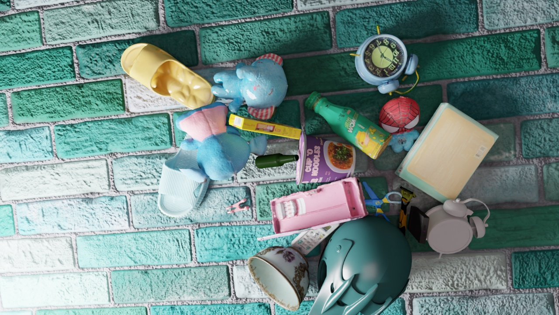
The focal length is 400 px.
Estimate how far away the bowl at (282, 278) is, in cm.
94.7
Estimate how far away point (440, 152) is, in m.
0.886
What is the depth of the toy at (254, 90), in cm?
93.2
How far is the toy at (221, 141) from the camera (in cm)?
93.5
